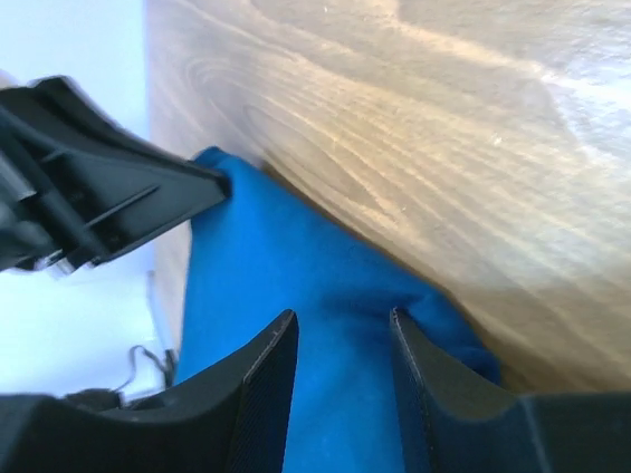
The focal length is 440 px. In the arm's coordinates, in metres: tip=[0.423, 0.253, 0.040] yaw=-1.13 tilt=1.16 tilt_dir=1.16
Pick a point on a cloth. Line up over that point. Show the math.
Cloth: at (269, 254)
Where the gripper would land: (377, 312)
Gap right in the image ≈ -0.066 m
Gap up in the image ≈ 0.017 m
Image right, in the arm's axes = (cos(yaw), sin(yaw)) = (cos(-1.13), sin(-1.13)) = (0.427, -0.904)
Image up, in the arm's axes = (-sin(yaw), cos(yaw)) = (0.904, 0.427)
Move = gap right × image right + gap up × image up = -0.066 × (0.427, -0.904) + 0.017 × (0.904, 0.427) = (-0.013, 0.067) m
Target = tip + move = (0.423, 0.253) + (-0.013, 0.067) = (0.410, 0.320) m
Distance to move = √((-0.013)² + 0.067²) = 0.068 m
Lined up to begin with (within 0.02 m)? 0.068 ≥ 0.02, so no
